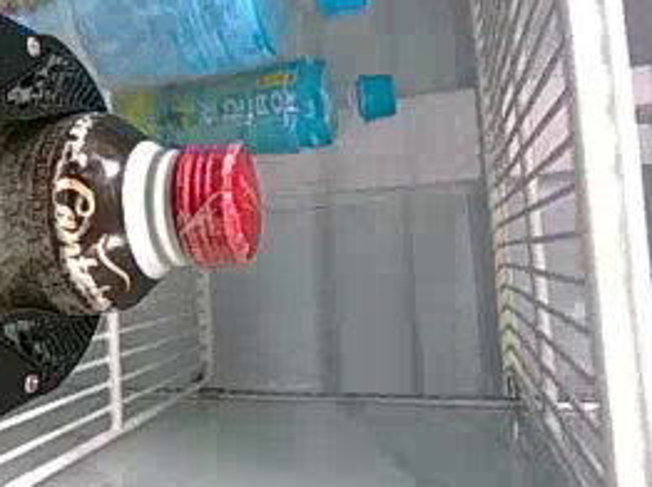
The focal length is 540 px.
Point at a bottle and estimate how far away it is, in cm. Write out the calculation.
Location: (33, 214)
Endpoints: (44, 122), (44, 309)
Apparent span = 309 - 122 = 187 px
True span: about 5.1 cm
Depth = focal length * true span / apparent span = 540 * 5.1 / 187 = 14.7 cm
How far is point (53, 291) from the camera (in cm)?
14.3
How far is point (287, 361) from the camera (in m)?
0.542
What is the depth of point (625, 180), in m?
0.151
